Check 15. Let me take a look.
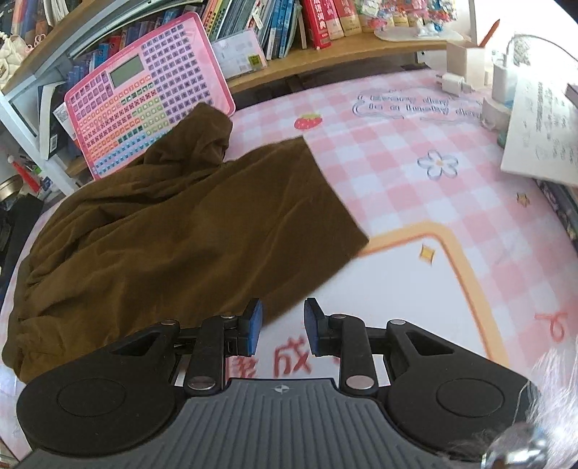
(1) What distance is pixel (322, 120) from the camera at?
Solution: Approximately 12.6 inches
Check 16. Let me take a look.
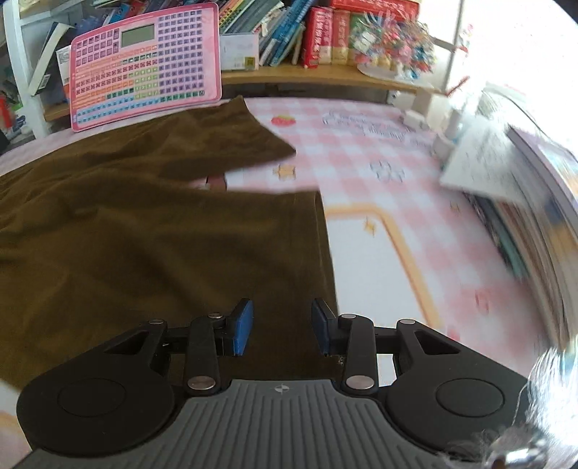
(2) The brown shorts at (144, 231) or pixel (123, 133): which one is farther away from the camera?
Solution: Pixel (123, 133)
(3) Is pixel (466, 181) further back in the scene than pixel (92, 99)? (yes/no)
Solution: No
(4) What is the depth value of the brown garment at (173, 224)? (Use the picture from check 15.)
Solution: Approximately 9.9 inches
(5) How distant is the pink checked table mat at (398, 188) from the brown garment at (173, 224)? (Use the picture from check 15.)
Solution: Approximately 8.5 inches
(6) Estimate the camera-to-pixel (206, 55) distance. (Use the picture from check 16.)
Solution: Approximately 15.4 inches
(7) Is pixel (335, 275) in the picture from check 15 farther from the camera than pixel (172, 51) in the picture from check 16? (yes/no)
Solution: No
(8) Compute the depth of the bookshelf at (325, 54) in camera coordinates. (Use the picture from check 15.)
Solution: Approximately 15.0 inches
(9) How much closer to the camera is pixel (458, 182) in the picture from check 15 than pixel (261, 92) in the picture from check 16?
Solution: 11.0 inches
